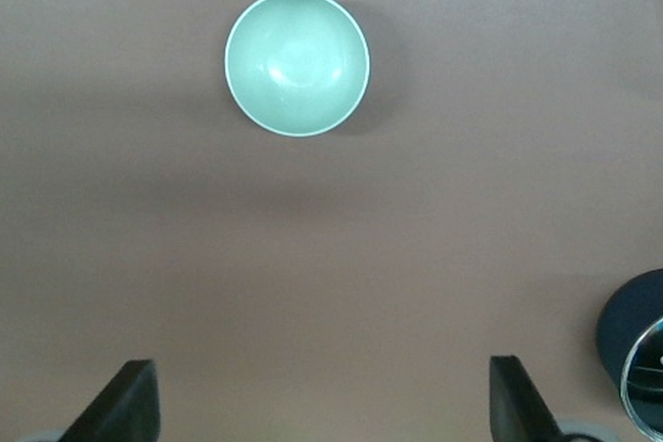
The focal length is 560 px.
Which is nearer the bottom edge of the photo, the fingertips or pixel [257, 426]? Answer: pixel [257, 426]
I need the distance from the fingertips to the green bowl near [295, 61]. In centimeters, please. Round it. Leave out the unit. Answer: 44
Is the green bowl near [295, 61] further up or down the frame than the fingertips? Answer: up
